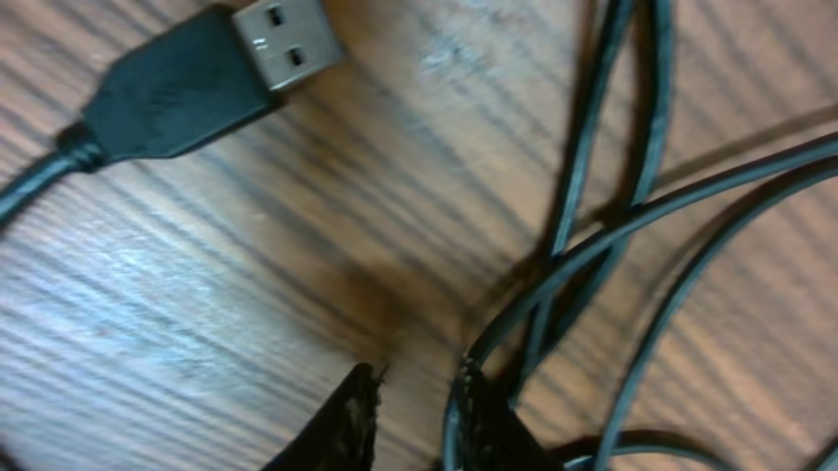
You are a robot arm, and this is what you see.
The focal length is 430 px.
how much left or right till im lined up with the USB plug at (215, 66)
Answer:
left 2.8 cm
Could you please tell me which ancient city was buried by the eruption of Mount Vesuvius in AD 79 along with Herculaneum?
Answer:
The city was Pompeii.
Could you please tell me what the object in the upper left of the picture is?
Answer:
It is a USB connector with a metal end and a black housing.
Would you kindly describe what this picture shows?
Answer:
A black USB cable lies loosely looped on a brown wood-grain surface, with dark gripper tips visible at the bottom edge.
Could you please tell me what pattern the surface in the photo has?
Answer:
It has a brown wood-grain pattern with dark streaks running diagonally.
